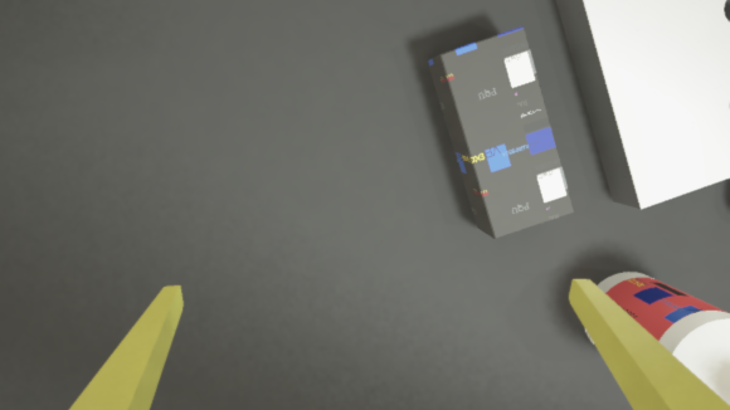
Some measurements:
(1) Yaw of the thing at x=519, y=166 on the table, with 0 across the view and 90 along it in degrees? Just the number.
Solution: 72
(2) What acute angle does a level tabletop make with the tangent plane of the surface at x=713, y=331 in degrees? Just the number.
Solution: 56
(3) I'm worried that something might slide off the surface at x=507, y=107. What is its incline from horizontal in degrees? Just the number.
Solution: 0
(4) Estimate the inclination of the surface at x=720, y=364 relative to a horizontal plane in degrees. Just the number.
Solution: 55
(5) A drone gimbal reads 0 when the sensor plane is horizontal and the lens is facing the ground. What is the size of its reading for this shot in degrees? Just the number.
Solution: 10
